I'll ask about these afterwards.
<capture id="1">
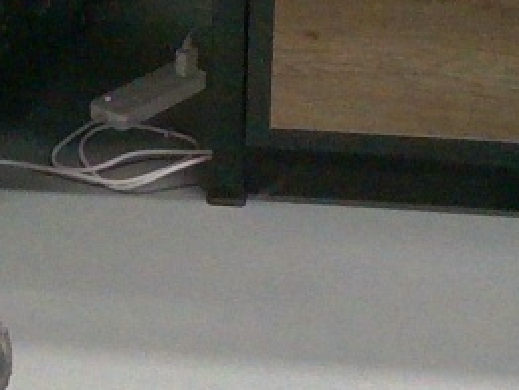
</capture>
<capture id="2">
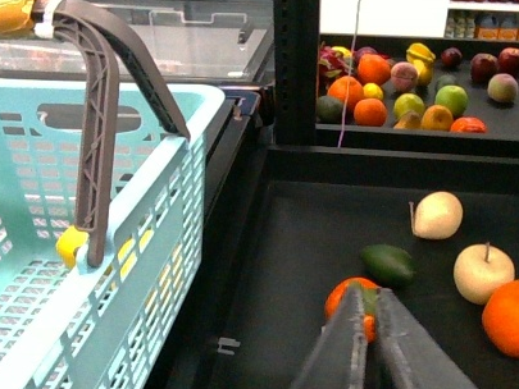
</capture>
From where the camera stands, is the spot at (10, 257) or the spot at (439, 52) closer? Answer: Of the spot at (10, 257) and the spot at (439, 52), the camera is closer to the spot at (10, 257).
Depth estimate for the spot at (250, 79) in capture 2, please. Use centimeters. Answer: In camera coordinates, the spot at (250, 79) in capture 2 has a depth of 110.6 centimetres.
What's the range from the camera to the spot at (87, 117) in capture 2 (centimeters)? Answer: The range from the camera to the spot at (87, 117) in capture 2 is 27.6 centimetres.
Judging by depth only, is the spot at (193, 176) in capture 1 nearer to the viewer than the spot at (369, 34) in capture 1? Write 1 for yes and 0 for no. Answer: 0
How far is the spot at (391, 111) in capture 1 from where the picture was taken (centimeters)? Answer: The scene depth at the spot at (391, 111) in capture 1 is 97.4 centimetres.
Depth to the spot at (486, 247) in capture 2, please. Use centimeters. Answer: The camera is separated from the spot at (486, 247) in capture 2 by 71.9 centimetres.
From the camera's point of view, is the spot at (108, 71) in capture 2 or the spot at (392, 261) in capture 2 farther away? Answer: Given the spot at (392, 261) in capture 2 and the spot at (108, 71) in capture 2, the farther one from the lens is the spot at (392, 261) in capture 2.
